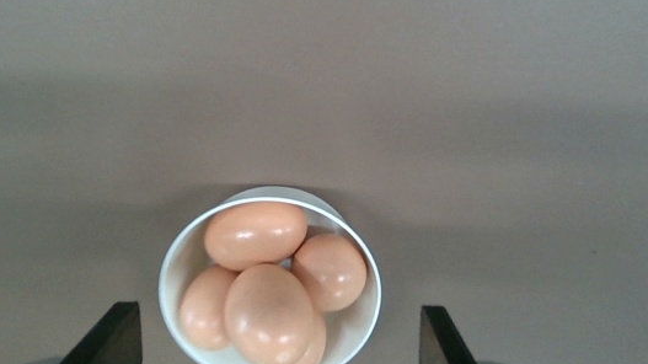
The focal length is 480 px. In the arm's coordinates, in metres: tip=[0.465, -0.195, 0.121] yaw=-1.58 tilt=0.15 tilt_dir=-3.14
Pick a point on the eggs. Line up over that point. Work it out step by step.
Eggs: pixel (267, 310)
Spot straight below the gripper: (295, 197)
Offset right in the image ≈ -0.013 m
Offset up in the image ≈ -0.040 m
Image right, in the arm's axes = (cos(yaw), sin(yaw)) = (cos(-1.58), sin(-1.58)) = (-0.009, -1.000)
Image up, in the arm's axes = (-sin(yaw), cos(yaw)) = (1.000, -0.009)
Move = offset right * image right + offset up * image up = -0.013 * (-0.009, -1.000) + (-0.040) * (1.000, -0.009) = (-0.040, 0.013) m
New position = tip + move = (0.465, -0.195) + (-0.040, 0.013) = (0.425, -0.182) m
Distance to move = sqrt((-0.040)^2 + 0.013^2) = 0.042 m
Lined up before moving (within 0.02 m)? 0.042 >= 0.02, so no
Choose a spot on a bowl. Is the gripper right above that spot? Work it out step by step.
Bowl: pixel (357, 320)
Spot straight below the gripper: (295, 197)
Offset right in the image ≈ 0.035 m
Offset up in the image ≈ -0.074 m
Image right, in the arm's axes = (cos(yaw), sin(yaw)) = (cos(-1.58), sin(-1.58)) = (-0.009, -1.000)
Image up, in the arm's axes = (-sin(yaw), cos(yaw)) = (1.000, -0.009)
Move = offset right * image right + offset up * image up = 0.035 * (-0.009, -1.000) + (-0.074) * (1.000, -0.009) = (-0.074, -0.034) m
New position = tip + move = (0.465, -0.195) + (-0.074, -0.034) = (0.391, -0.229) m
Distance to move = sqrt((-0.074)^2 + (-0.034)^2) = 0.081 m
Lined up (within 0.02 m)? 0.081 >= 0.02, so no
